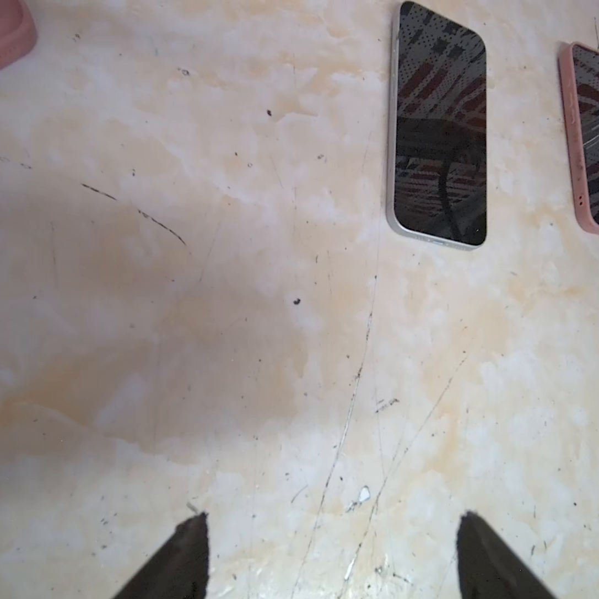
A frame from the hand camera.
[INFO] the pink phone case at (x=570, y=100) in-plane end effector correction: right 19.2 centimeters, then up 10.6 centimeters
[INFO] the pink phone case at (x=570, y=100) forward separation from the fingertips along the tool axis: 27.7 centimeters
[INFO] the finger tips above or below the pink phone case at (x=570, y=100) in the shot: below
